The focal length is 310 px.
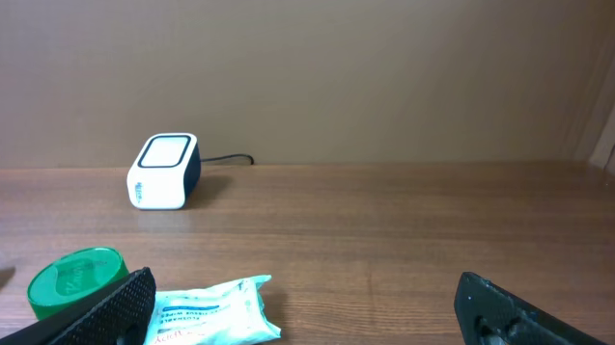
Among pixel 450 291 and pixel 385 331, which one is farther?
pixel 450 291

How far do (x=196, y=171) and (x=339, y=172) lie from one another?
258 mm

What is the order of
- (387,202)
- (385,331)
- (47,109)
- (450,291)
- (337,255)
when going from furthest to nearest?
1. (47,109)
2. (387,202)
3. (337,255)
4. (450,291)
5. (385,331)

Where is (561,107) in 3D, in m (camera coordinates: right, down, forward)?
(0.471, -0.121, 0.578)

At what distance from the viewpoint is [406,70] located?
55.4 centimetres

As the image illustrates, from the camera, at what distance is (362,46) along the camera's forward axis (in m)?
0.537

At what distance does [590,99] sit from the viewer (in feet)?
1.871

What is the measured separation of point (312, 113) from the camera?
1.942ft

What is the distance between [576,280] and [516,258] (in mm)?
57

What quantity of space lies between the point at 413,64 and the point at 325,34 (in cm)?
16.3

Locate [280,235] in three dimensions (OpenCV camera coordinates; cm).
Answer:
(-3.6, 8.5, 42.4)

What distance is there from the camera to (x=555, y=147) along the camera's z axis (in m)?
0.613

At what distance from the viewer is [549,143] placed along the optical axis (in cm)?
60.9

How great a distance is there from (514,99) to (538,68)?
61mm

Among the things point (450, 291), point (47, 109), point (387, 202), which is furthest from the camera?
point (47, 109)

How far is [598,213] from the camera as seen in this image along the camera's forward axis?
455 millimetres

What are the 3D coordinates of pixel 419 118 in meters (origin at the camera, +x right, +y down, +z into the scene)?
(0.212, -0.103, 0.592)

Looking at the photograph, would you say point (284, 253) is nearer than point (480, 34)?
Yes

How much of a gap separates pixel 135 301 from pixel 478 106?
2.083ft

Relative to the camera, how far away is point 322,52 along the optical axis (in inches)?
21.36

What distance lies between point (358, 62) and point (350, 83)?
0.126 ft

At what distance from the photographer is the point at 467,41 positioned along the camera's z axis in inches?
20.90
